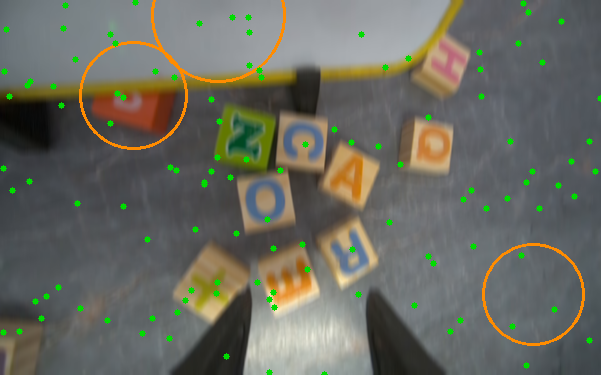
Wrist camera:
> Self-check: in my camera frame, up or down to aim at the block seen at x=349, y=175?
Up.
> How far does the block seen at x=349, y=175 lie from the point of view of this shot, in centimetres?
13.2 cm.
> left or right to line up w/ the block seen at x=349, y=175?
Right.
